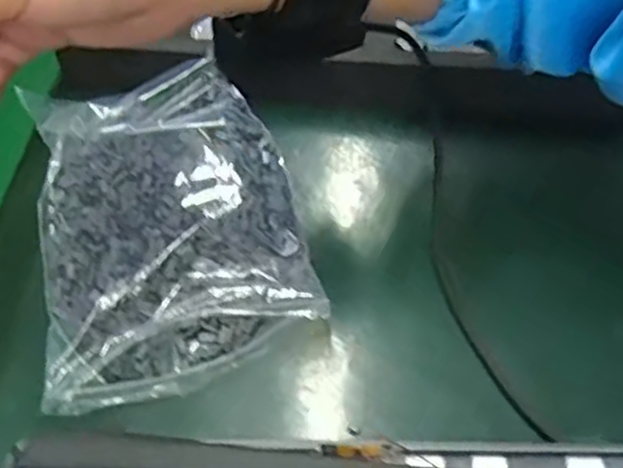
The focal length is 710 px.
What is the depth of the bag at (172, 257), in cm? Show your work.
Endpoints: (139, 86), (193, 389)
Real size ≈ 17.9 cm
Apparent size = √((193 - 139)² + (389 - 86)²) = 308 px
Depth = focal length × real size / apparent size = 710 × 17.9 / 308 = 41.3 cm
